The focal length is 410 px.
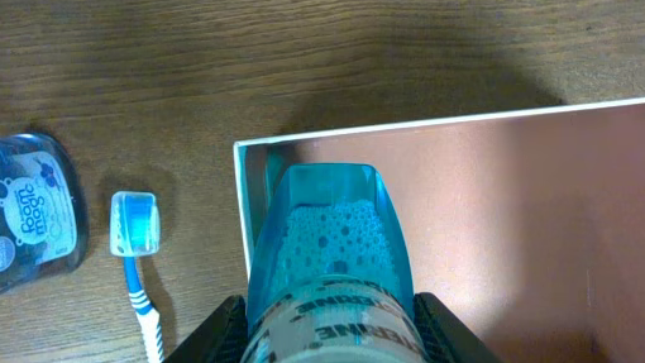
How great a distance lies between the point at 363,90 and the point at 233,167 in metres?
0.090

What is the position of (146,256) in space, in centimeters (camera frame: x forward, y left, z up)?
(25.3, 10.7, -4.5)

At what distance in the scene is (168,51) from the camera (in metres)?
0.243

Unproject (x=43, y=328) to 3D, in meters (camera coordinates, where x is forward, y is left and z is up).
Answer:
(0.257, 0.171, -0.090)

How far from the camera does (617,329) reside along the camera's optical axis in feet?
0.754

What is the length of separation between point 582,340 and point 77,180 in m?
0.324

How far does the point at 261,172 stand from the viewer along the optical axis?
185 mm

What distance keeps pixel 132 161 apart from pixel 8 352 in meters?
0.141

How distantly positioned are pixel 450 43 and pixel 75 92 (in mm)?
225

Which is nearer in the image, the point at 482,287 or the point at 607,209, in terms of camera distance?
the point at 607,209

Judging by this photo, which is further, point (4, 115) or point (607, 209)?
point (4, 115)

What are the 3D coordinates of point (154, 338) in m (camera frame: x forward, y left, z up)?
(0.246, 0.099, -0.092)

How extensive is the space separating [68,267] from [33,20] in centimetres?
14.6

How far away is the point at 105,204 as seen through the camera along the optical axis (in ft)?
0.822

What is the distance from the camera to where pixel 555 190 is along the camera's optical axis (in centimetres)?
24.4

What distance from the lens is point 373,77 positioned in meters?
0.242

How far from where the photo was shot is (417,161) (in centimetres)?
24.4

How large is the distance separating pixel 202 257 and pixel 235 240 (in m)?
0.022

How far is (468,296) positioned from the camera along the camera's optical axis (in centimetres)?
25.1

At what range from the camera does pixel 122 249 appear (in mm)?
235
